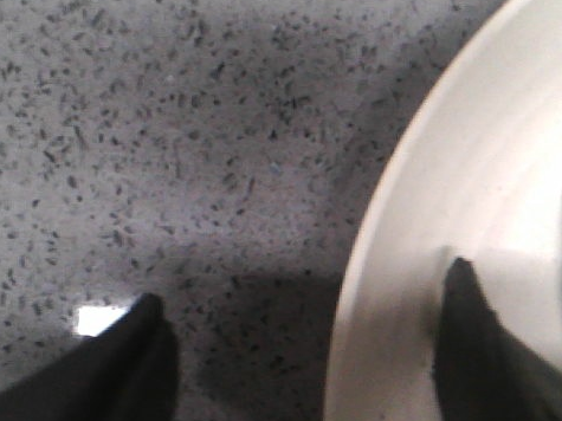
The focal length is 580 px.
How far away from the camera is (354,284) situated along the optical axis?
0.363 ft

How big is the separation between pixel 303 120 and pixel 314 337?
5.2 centimetres

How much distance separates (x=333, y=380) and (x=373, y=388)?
17 millimetres

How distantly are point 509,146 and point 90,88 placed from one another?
0.098m

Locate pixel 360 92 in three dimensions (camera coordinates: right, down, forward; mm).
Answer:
(19, -28, 139)

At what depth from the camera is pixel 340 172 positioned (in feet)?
0.452

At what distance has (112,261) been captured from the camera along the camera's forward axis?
137 mm

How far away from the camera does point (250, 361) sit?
136mm

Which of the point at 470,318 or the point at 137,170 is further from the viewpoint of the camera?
the point at 137,170

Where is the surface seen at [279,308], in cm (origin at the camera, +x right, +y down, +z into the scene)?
(0.0, 2.3, 13.6)

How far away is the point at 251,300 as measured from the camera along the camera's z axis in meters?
0.136

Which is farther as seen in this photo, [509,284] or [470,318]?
[509,284]

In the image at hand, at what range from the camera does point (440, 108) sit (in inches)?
4.26

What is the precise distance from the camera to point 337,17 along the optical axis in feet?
0.457

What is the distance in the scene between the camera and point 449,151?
0.119m

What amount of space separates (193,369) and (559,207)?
0.309ft

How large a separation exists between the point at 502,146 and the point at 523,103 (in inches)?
0.40

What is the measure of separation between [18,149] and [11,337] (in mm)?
43

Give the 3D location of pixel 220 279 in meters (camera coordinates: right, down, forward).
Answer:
(-0.014, 0.016, 0.137)

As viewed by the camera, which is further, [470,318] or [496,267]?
[496,267]

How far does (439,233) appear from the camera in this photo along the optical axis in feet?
0.421
